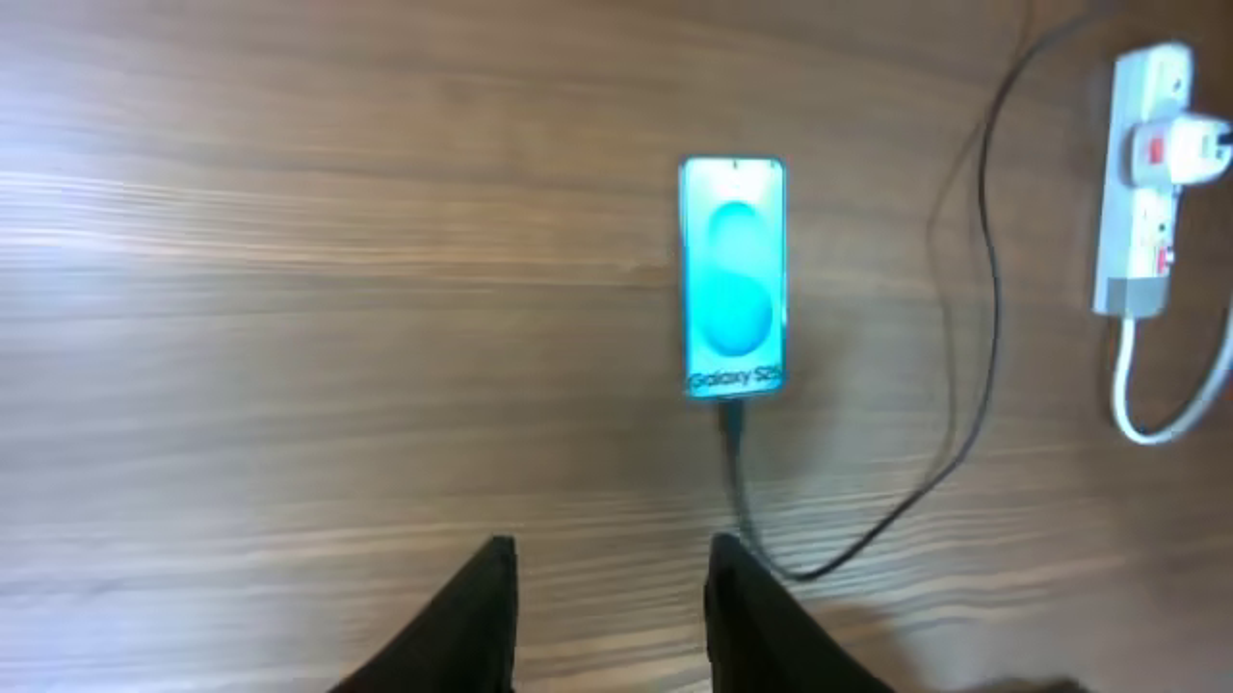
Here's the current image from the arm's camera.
If you guide a person facing the camera toward the white adapter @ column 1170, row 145 by clock directions, with 12 straight ahead, is it closer to 3 o'clock or 9 o'clock?
9 o'clock
If the phone tows the white adapter behind it, which way is the pair heading in the image, right or left?
left
